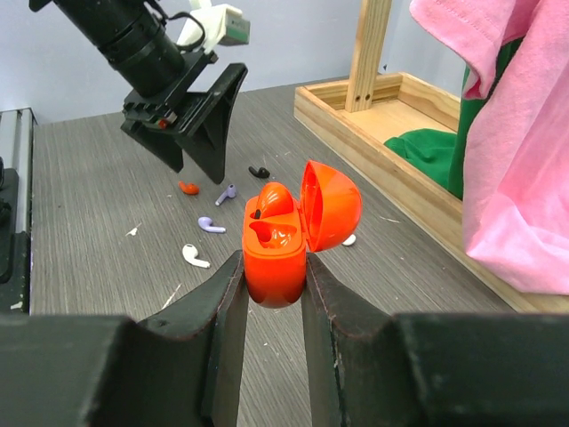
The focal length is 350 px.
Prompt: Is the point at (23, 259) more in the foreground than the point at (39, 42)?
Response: yep

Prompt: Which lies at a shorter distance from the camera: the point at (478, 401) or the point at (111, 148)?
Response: the point at (478, 401)

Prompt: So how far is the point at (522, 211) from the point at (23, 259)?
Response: 0.489 m

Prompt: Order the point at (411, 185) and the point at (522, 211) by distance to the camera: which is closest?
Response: the point at (522, 211)

